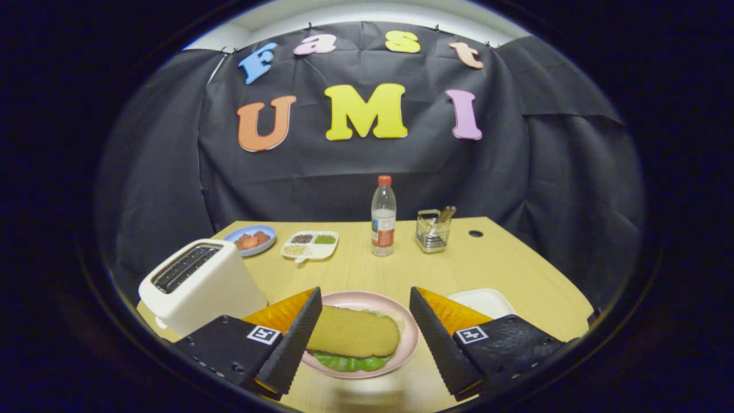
Quick one: depth of the spot at pixel (x=231, y=238) (m)? Round it.
0.51

So how far away from us is the white divided dish seen at (x=310, y=245) in this picture (m)? Round it.
0.52

Seen from the camera, which is farther off, the pink plate seen at (x=408, y=338) or the wooden table seen at (x=515, y=275)?
wooden table

Is it the case that the spot at pixel (x=323, y=175) lies farther from the camera than the white tray seen at (x=488, y=299)? Return a boolean.
true

Do you think the spot at pixel (x=432, y=248) or the tabletop seen at (x=475, y=233) is closer to the camera?
spot at pixel (x=432, y=248)

Which has the lower depth value, the spot at pixel (x=271, y=154) or the spot at pixel (x=508, y=277)?
spot at pixel (x=508, y=277)

please estimate depth for the spot at pixel (x=356, y=76)
I need it in m. Round it.
0.63

Distance of the spot at pixel (x=346, y=82) from the lens (m)? Round it.
0.64

